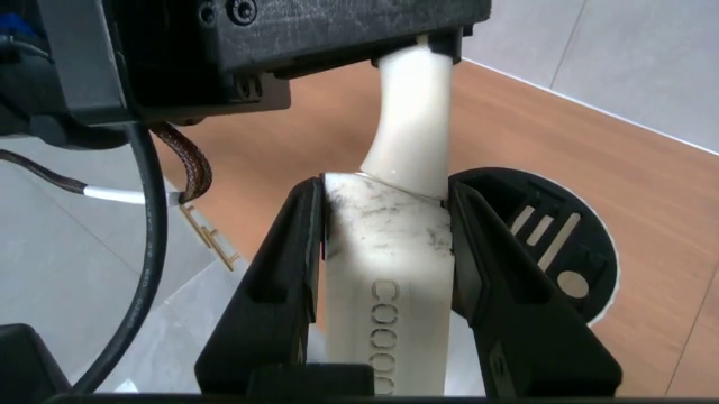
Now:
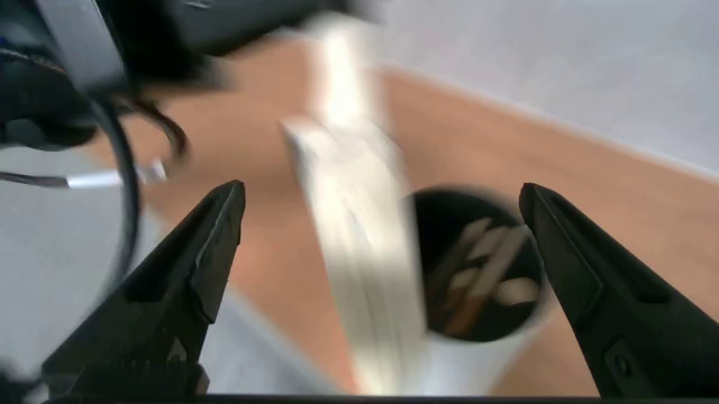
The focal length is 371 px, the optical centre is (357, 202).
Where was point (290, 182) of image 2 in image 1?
[319, 155]
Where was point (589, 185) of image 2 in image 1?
[637, 177]
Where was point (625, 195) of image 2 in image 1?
[677, 190]
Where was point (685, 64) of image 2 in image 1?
out of view
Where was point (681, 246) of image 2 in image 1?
out of view
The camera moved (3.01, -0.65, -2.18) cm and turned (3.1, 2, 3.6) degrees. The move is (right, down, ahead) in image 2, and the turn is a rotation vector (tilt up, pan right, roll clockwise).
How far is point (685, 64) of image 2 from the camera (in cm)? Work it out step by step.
In image 1: out of view, so can't triangulate
Depth by eye ≈ 50.0 cm
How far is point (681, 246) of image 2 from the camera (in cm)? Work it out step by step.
In image 1: out of view, so can't triangulate
Depth by eye ≈ 52.3 cm
